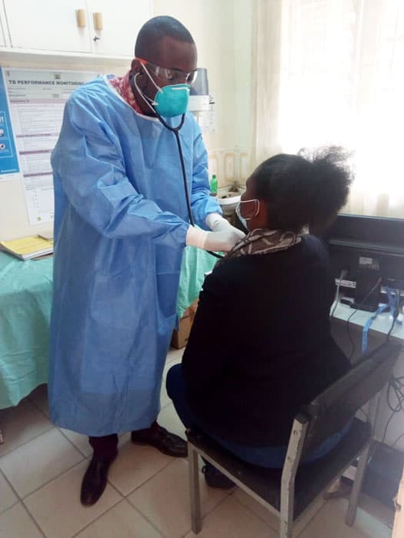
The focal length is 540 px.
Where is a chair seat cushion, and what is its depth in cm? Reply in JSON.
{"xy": [304, 476], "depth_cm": 138.1}
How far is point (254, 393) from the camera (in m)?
1.356
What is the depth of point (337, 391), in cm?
118.0
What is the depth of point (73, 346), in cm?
169.2
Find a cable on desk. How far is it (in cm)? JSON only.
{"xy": [355, 312], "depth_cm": 167.0}
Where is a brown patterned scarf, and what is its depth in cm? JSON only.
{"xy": [263, 243], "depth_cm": 133.3}
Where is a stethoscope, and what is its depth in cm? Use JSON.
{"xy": [180, 153], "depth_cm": 163.9}
